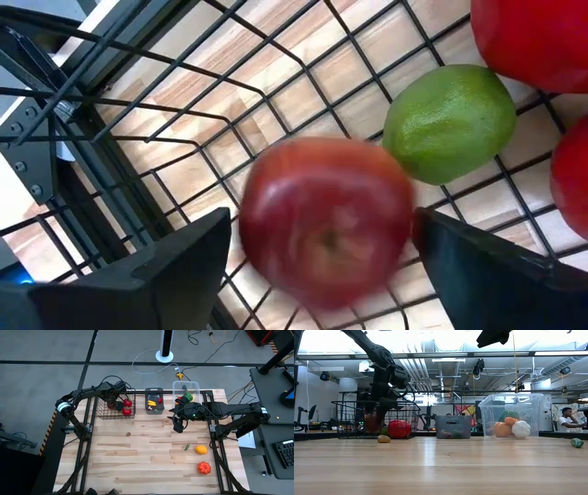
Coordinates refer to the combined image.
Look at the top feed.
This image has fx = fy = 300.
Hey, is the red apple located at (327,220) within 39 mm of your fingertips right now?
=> yep
